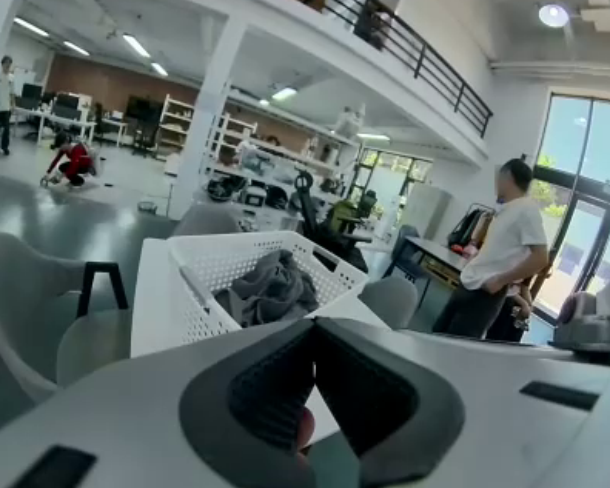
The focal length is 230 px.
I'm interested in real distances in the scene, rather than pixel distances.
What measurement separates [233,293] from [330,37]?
3099mm

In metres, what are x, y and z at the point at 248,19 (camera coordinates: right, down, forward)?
(-0.651, -2.397, 1.788)

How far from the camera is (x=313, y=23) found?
1.949 metres

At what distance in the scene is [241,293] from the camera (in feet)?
1.647

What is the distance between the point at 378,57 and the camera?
2.411 meters

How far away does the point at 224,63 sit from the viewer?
197.1cm

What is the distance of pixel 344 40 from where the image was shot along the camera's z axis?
2160 millimetres

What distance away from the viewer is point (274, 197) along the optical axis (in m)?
3.185

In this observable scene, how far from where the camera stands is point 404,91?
286.4 cm

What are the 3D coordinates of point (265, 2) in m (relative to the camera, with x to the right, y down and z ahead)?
(-0.464, -2.566, 1.688)

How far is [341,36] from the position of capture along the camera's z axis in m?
2.115

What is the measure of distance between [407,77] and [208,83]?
9.108 feet

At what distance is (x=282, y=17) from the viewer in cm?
187.6

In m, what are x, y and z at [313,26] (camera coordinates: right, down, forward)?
(0.078, -2.485, 1.985)
